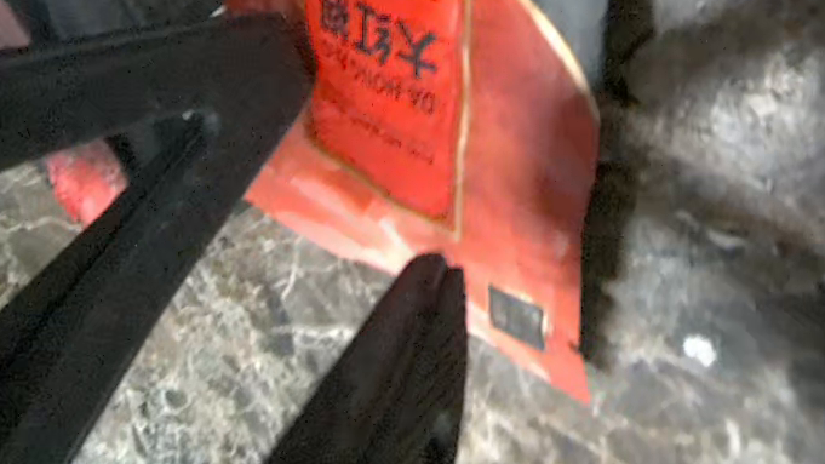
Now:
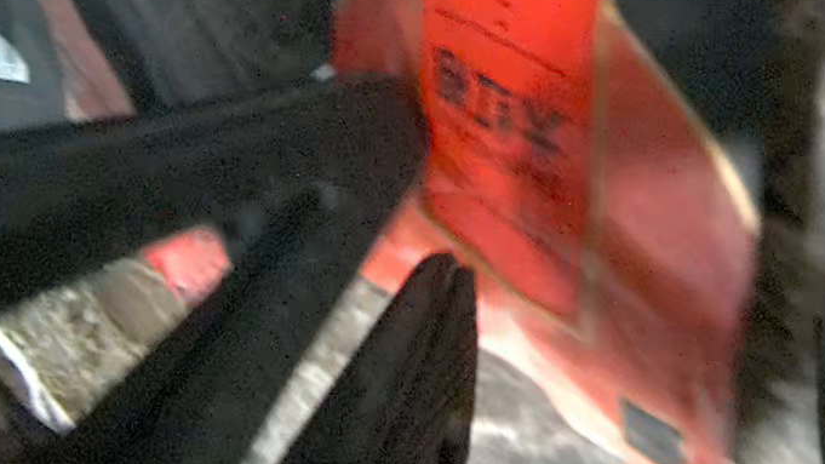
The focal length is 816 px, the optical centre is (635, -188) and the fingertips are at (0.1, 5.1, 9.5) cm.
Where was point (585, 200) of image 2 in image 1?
[455, 111]
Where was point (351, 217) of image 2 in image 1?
[237, 141]
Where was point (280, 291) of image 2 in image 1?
[165, 209]
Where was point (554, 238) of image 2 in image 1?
[428, 148]
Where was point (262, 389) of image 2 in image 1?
[147, 297]
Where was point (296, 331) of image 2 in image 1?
[181, 245]
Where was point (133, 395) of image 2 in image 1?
[23, 310]
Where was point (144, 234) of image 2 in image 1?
[27, 150]
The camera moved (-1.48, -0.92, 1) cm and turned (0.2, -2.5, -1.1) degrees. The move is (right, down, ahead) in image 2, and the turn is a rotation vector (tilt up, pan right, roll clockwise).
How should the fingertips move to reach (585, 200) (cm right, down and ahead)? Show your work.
Same point in image 1: (455, 111)
Lens distortion: small
Without the rotation = (455, 111) rotated by (-0.2, 2.5, 1.1) degrees = (486, 108)
Parallax in x = 486 - 585 = -99 px
Pixels from centre = 486 - 635 = -149 px
Depth = (focal length * move right - pixels from centre * move ahead) / parallax = (816 * (-1.48) - (-149) * 1) / (-99) = (-1207.68 - (-149)) / (-99) = -1058.68 / (-99) = 10.7 cm
Right of the camera ≈ -0.7 cm
Down from the camera ≈ 4.7 cm
From the fingertips = (right, down, depth) - fingertips = (-0.7, 4.7, 10.7) - (0.1, 5.1, 9.5) = (-0.8, -0.4, 1.2) cm
Between the fingers? maybe
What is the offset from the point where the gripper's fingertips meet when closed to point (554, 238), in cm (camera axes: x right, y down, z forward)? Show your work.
Same point in image 1: (428, 148)
Lens distortion: small
Without the rotation = (428, 148) rotated by (-0.2, 2.5, 1.1) degrees = (459, 144)
Parallax in x = 459 - 554 = -95 px
Pixels from centre = 459 - 635 = -176 px
Depth = (focal length * move right - pixels from centre * move ahead) / parallax = (816 * (-1.48) - (-176) * 1) / (-95) = (-1207.68 - (-176)) / (-95) = -1031.68 / (-95) = 10.9 cm
Right of the camera ≈ -1.1 cm
Down from the camera ≈ 5.3 cm
From the fingertips = (right, down, depth) - fingertips = (-1.1, 5.3, 10.9) - (0.1, 5.1, 9.5) = (-1.2, 0.2, 1.4) cm
Between the fingers? maybe
